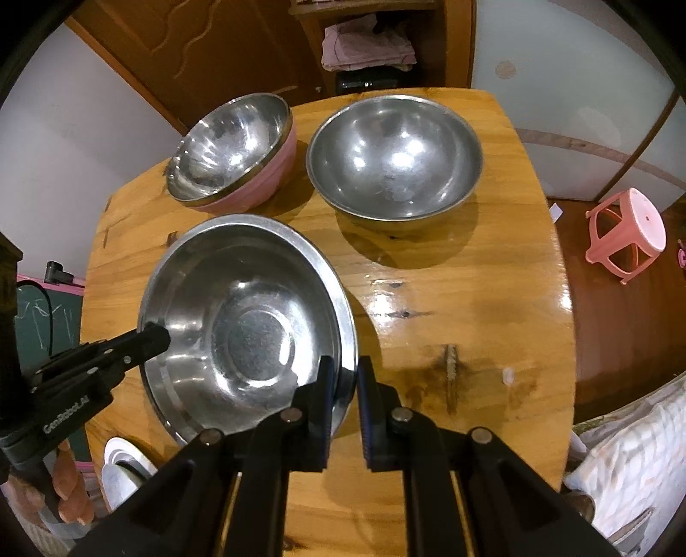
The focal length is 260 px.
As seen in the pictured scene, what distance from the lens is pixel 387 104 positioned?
0.145m

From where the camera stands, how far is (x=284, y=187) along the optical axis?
212 millimetres

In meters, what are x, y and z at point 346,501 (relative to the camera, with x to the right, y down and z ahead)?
(0.002, 0.150, 0.146)

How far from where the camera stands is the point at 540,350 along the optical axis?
13.9 cm

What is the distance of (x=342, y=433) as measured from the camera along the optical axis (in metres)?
0.159

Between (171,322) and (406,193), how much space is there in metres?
0.181

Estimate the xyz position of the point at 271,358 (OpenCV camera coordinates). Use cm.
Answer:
(-4.8, 4.3, 16.6)

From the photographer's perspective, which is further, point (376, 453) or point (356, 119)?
point (356, 119)

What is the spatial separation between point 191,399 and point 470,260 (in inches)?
8.44

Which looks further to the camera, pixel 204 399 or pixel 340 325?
pixel 204 399

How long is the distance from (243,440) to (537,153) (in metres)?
0.899

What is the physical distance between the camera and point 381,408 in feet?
0.274

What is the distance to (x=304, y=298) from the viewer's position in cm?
15.7

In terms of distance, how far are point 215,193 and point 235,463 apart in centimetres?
15.6

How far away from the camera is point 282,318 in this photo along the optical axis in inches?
6.58

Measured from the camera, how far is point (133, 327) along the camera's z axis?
0.229 meters

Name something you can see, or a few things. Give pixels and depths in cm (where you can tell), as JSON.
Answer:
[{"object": "wooden table", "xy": [471, 300], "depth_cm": 15.9}, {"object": "pink bowl", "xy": [233, 154], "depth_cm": 18.9}, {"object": "all-steel bowl", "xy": [394, 158], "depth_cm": 15.8}, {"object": "wide steel plate", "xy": [248, 325], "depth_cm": 17.1}, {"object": "pink stool", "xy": [628, 233]}]

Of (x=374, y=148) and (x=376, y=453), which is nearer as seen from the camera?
(x=376, y=453)
